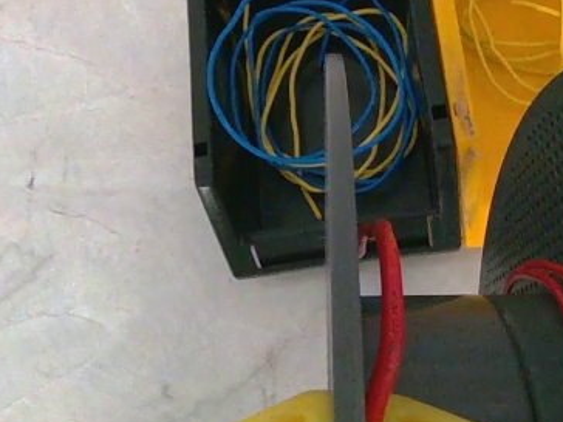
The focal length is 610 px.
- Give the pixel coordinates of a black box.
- (212,158)
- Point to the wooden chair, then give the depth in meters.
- This image doesn't seem to have a wooden chair in it.
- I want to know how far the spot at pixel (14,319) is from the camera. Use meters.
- Its depth is about 0.382 metres.
